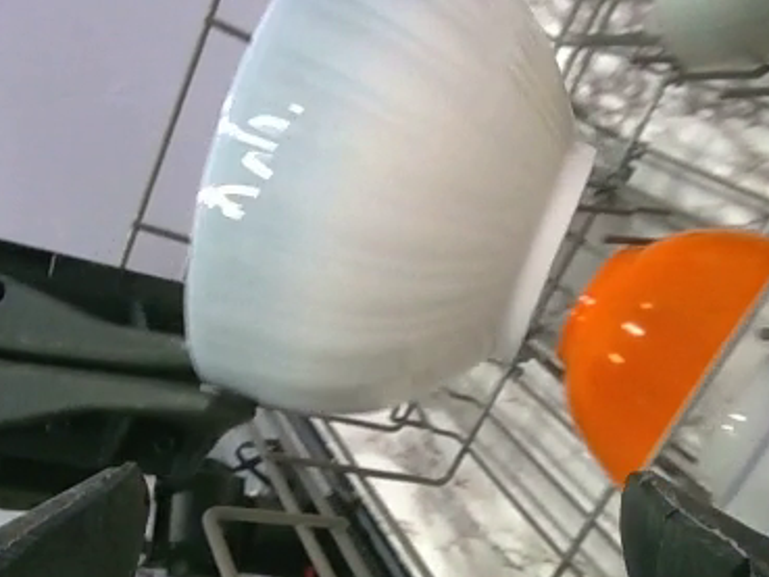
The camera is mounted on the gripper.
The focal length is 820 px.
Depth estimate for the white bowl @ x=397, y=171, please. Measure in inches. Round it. 6 in
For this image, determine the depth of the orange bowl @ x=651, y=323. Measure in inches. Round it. 11 in
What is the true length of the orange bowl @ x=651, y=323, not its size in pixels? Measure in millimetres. 91 mm
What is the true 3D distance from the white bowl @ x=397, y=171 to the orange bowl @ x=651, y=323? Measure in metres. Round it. 0.16 m
